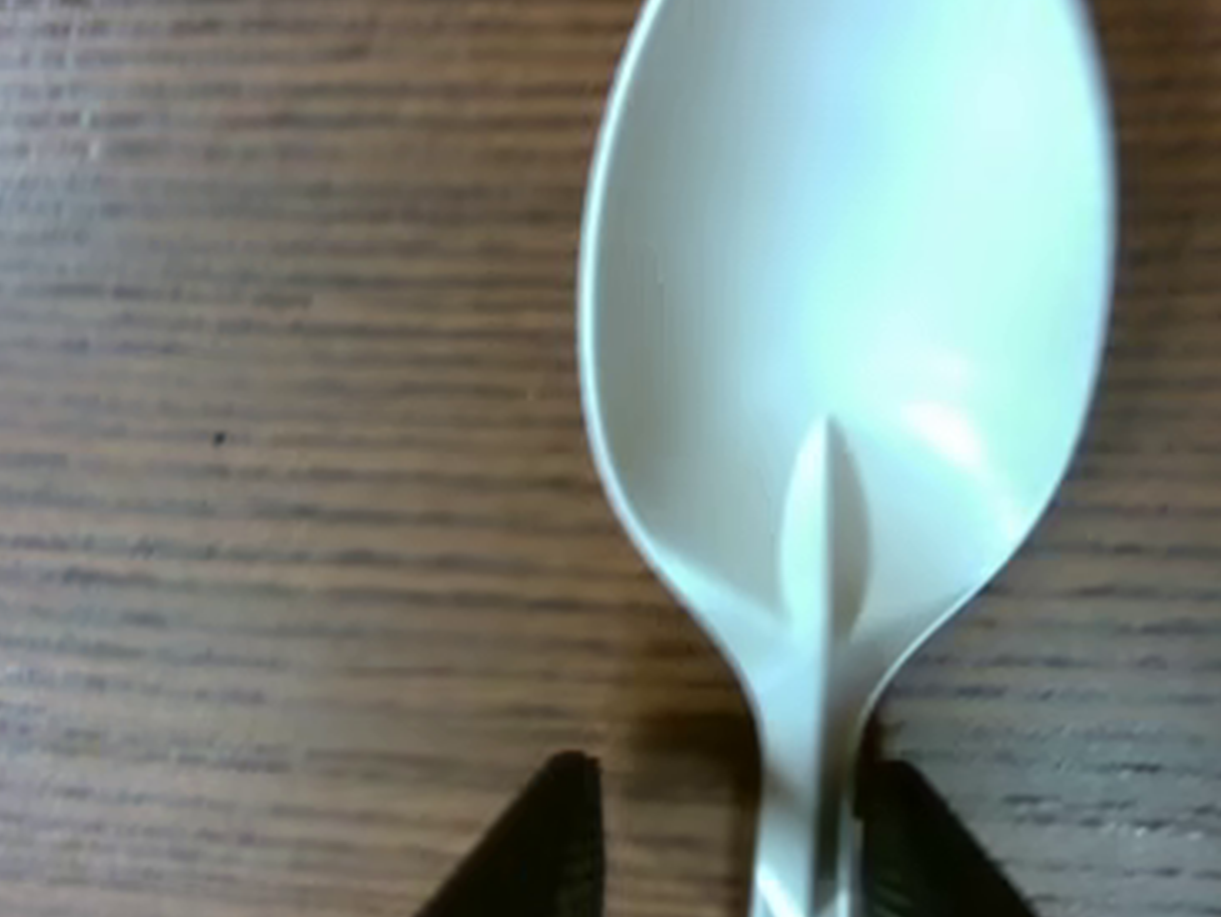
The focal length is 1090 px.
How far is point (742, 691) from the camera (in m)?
0.099
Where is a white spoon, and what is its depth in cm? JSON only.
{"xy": [849, 268], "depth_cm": 8.1}
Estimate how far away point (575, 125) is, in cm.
8.6
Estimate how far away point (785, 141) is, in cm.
7.8
